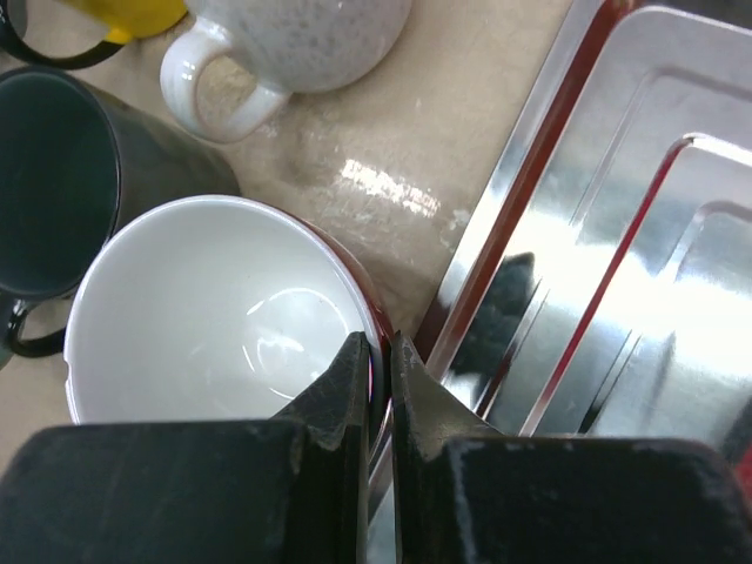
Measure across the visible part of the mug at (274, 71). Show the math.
True span ≈ 8.5 cm
Edges: (161, 71), (368, 71)
Span in pixels = 368 - 161 = 207 px
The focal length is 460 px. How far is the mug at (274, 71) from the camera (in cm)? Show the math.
Distance from the camera = focal length * true span / span in pixels = 460 * 8.5 / 207 = 18.9 cm
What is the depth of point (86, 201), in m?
0.241
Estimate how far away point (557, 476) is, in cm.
3.2
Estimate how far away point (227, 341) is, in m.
0.205
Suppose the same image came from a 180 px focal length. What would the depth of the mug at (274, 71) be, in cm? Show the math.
Distance from the camera = focal length * true span / span in pixels = 180 * 8.5 / 207 = 7.4 cm
